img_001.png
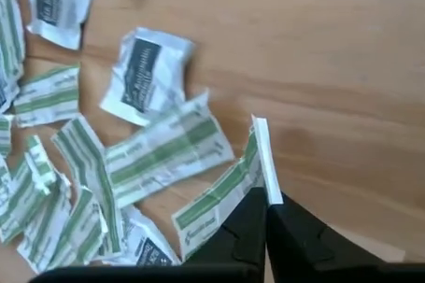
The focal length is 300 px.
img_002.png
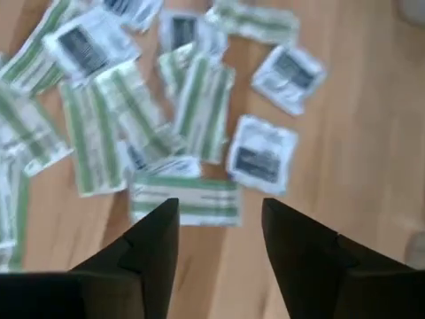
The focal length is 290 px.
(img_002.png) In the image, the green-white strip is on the left.
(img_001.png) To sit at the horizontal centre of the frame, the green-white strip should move right.
